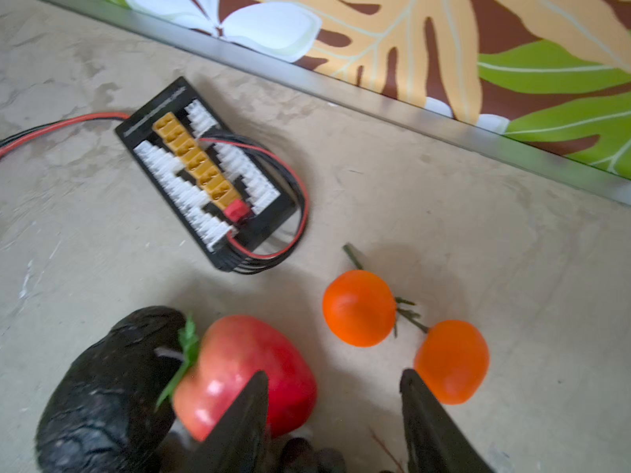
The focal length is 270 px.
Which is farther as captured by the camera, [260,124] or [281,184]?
[260,124]

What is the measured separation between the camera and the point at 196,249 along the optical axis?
7.90 inches

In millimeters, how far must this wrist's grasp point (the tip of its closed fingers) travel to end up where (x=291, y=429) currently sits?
75

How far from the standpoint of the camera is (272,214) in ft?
0.600

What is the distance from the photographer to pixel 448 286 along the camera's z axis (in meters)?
0.175

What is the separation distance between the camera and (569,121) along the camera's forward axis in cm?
18.2

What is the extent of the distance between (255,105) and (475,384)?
0.770 feet

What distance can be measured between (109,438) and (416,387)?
5.51 inches

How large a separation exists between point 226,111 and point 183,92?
0.108 feet

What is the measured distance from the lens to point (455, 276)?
17.6 centimetres

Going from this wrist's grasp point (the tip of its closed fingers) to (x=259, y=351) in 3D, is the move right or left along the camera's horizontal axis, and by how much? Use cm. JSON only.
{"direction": "left", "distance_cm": 3.5}

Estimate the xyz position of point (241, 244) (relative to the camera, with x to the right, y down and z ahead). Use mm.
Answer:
(-49, 5, 181)

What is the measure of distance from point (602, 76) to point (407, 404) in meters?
0.211

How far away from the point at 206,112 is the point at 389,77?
15.1 centimetres

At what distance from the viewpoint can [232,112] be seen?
8.84 inches

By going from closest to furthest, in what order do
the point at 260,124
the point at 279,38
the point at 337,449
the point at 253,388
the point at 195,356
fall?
the point at 253,388
the point at 195,356
the point at 337,449
the point at 260,124
the point at 279,38

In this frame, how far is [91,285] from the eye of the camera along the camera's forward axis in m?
0.203

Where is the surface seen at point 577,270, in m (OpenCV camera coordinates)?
(0.176, 0.021, 0.168)

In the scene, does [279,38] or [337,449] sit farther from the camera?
[279,38]

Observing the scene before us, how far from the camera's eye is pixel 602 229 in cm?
17.2

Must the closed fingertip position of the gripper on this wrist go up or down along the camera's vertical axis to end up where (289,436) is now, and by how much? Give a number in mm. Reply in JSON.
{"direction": "down", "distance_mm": 64}

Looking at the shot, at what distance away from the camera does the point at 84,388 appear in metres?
0.134

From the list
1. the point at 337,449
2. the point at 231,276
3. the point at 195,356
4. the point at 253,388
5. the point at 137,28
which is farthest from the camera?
the point at 137,28

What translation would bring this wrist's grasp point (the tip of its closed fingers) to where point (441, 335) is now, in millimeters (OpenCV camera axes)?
(62, -1, 45)

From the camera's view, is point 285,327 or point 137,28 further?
point 137,28

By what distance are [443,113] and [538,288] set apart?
0.494 feet

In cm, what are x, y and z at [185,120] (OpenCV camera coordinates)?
(-10.0, -8.4, 21.3)
